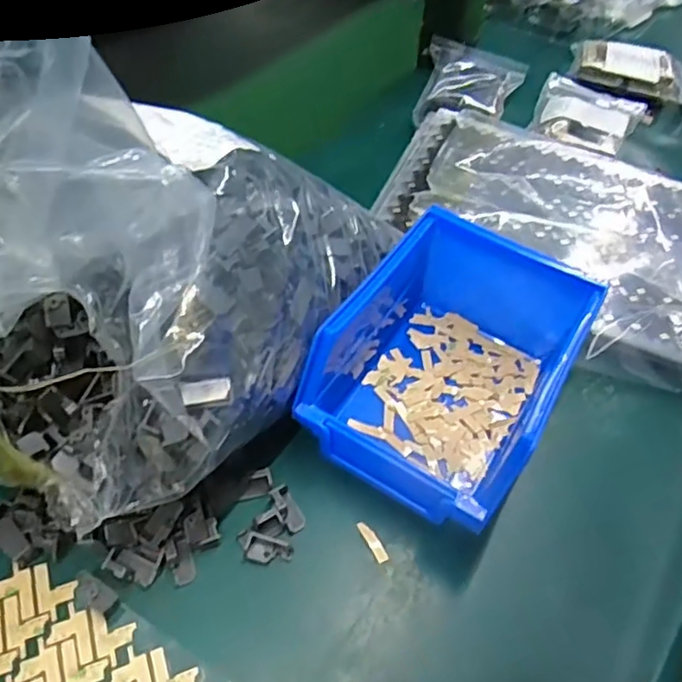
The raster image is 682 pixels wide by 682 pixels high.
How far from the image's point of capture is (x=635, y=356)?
36.5cm

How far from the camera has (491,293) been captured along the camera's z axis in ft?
1.168

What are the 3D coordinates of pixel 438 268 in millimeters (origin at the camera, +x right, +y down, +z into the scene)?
(57, -43, 364)

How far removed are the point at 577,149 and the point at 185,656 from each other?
44.0 cm

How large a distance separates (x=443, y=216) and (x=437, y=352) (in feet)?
0.263

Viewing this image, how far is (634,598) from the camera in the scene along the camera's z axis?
0.289 metres

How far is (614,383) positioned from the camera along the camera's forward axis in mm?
365

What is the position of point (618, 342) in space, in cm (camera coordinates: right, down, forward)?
(16.6, 0.1, 36.9)

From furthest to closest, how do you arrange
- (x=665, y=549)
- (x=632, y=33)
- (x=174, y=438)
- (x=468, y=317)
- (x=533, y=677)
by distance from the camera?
(x=632, y=33), (x=468, y=317), (x=665, y=549), (x=533, y=677), (x=174, y=438)

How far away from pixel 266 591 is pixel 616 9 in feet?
2.285

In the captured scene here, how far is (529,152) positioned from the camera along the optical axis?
47.7cm

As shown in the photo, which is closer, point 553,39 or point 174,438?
point 174,438

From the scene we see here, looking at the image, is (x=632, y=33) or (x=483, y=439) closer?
(x=483, y=439)

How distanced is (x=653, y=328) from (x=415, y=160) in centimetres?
20.9

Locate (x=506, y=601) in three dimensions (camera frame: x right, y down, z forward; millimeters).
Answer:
(77, 122, 288)

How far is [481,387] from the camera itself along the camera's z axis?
0.348m

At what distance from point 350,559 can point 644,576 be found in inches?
5.57

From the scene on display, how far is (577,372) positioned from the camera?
37.1 cm

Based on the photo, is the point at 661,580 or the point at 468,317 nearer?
the point at 661,580

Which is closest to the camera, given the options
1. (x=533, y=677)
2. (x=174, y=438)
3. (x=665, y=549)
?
(x=174, y=438)

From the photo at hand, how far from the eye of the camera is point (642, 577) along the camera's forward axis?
0.967 ft

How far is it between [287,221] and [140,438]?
0.116m

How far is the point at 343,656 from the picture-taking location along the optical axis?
0.263 metres
